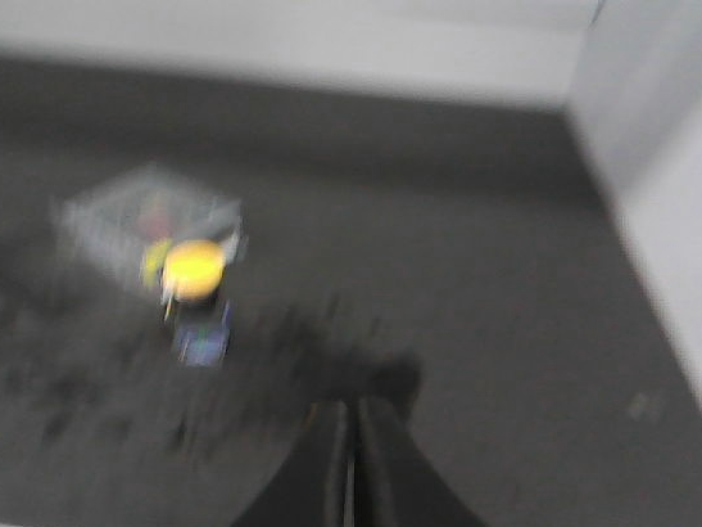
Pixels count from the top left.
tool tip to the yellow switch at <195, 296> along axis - 29 centimetres
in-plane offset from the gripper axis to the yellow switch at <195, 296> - Left 10 centimetres / down 8 centimetres
